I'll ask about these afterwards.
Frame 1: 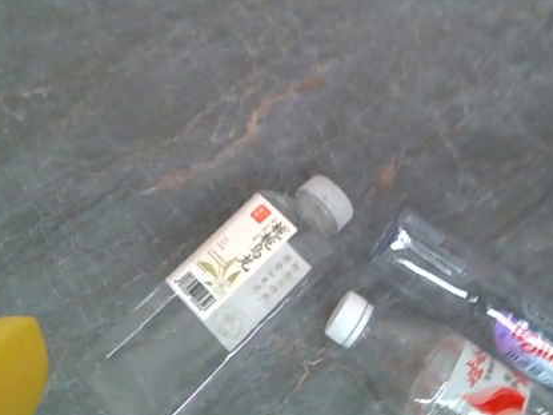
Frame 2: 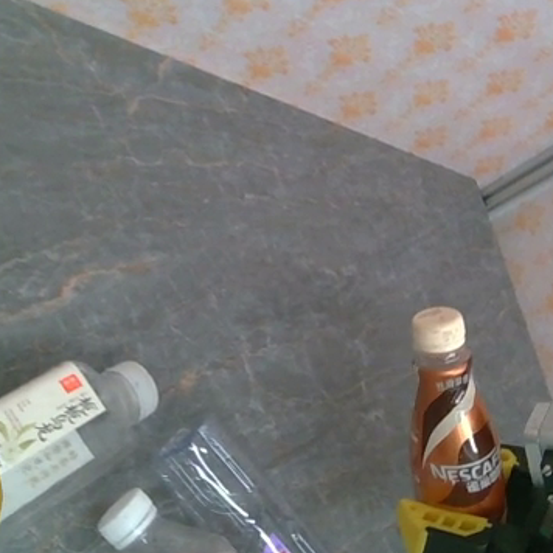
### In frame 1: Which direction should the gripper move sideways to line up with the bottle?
right

